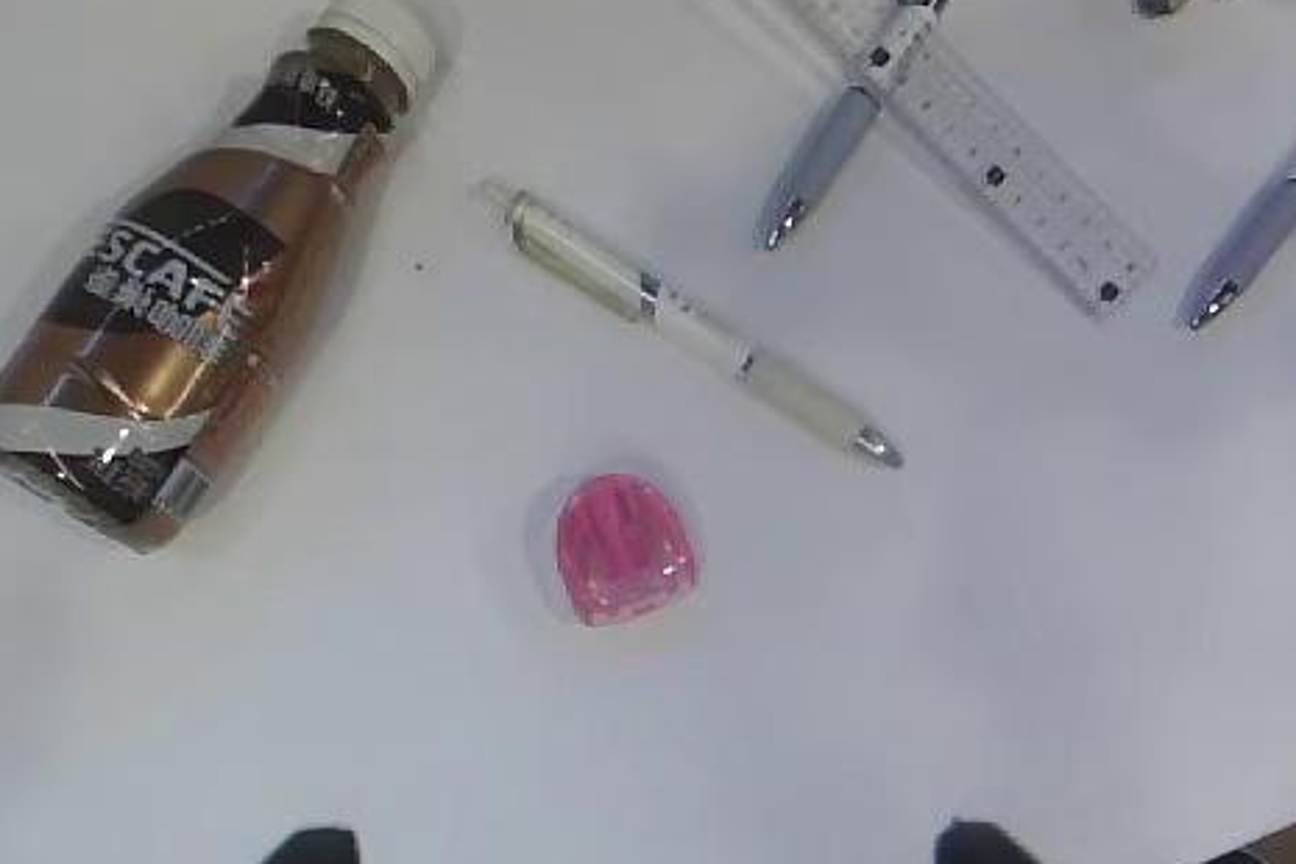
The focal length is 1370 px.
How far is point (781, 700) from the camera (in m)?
0.402
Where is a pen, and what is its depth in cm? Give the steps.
Pixel: (547, 238)
Edges: (474, 191), (902, 462)
Apparent span = √((902 − 474)² + (462 − 191)²) = 507 px
True span ≈ 15.2 cm
Depth = focal length × true span / apparent span = 1370 × 15.2 / 507 = 41.1 cm
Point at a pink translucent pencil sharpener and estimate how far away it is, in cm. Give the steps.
Pixel: (628, 564)
Edges: (594, 479), (648, 613)
Apparent span = √((648 − 594)² + (613 − 479)²) = 144 px
True span ≈ 4.1 cm
Depth = focal length × true span / apparent span = 1370 × 4.1 / 144 = 39.0 cm
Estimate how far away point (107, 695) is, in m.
0.390
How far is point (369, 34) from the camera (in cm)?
37.8
